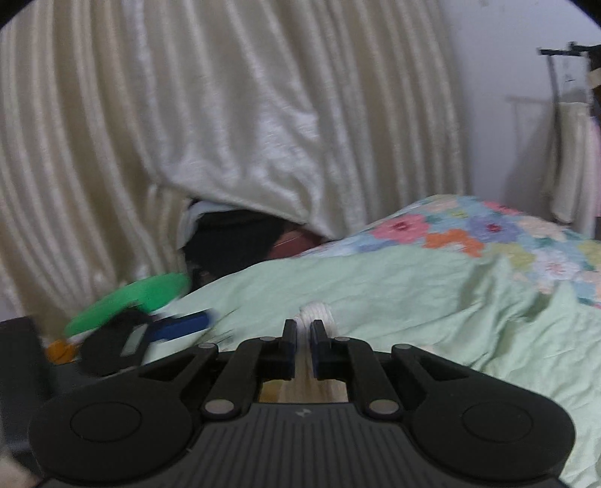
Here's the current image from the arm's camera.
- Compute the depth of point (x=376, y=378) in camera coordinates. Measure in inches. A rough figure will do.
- That's 3 in.
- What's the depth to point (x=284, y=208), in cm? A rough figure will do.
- It's about 77 cm away.
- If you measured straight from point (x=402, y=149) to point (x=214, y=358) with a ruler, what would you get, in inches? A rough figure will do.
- Roughly 49 in.
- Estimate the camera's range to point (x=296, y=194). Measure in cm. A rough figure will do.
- Looks like 78 cm.
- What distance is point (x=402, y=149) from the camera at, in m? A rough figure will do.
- Roughly 1.11 m from the viewpoint.
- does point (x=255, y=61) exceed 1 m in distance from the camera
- no
